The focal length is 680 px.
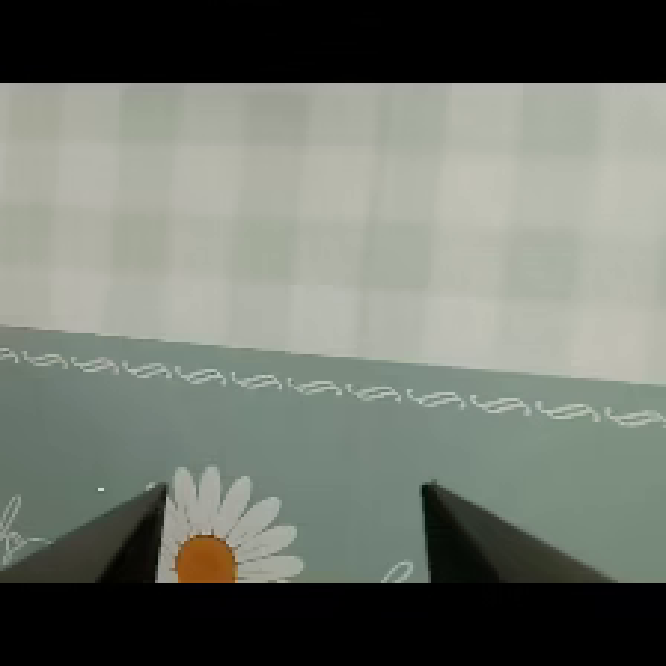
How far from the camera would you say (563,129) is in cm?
37.7

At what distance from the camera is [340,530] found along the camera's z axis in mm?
400

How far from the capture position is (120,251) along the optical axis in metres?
0.435

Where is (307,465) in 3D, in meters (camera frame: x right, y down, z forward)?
(0.011, 0.056, 0.406)

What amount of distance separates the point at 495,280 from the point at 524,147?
0.249ft

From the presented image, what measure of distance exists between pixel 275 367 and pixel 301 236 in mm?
80

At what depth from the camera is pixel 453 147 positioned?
1.279 ft

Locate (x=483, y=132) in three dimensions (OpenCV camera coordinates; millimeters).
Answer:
(110, -135, 386)

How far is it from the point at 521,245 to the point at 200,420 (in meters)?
0.214

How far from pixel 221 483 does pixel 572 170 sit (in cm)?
26.9

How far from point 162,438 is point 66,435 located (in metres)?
0.066

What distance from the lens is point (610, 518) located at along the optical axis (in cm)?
37.0

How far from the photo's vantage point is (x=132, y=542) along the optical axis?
0.531 ft

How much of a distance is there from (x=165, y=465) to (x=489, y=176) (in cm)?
25.7

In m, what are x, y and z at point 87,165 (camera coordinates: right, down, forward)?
(-0.130, -0.133, 0.439)

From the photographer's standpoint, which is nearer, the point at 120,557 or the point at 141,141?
the point at 120,557

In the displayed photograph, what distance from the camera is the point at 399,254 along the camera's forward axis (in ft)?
1.298

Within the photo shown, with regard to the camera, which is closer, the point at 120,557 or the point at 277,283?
the point at 120,557

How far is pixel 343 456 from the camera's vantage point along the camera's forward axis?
401mm

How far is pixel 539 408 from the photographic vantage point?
0.378m
